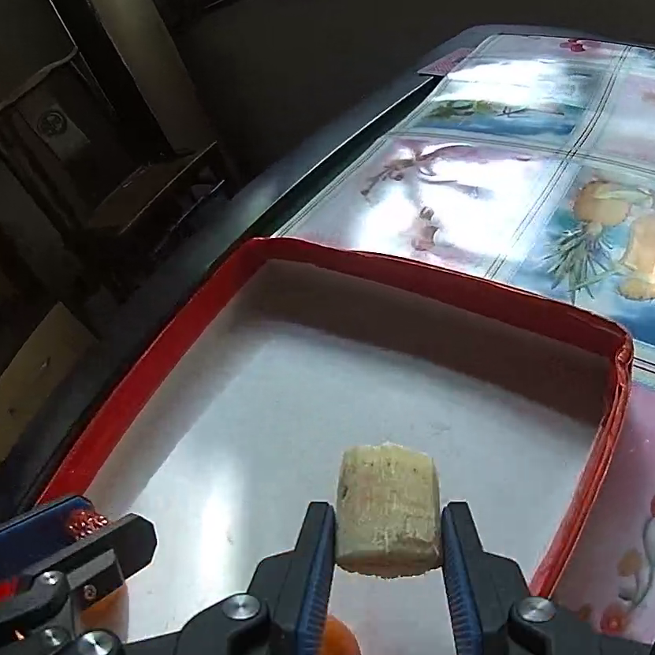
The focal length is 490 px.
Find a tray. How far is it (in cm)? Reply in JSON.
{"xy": [304, 351], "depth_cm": 22.8}
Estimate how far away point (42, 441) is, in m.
0.249
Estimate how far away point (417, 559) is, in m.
0.106
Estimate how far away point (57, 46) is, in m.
0.992
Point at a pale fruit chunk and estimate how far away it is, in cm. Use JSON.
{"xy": [388, 487], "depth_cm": 11.1}
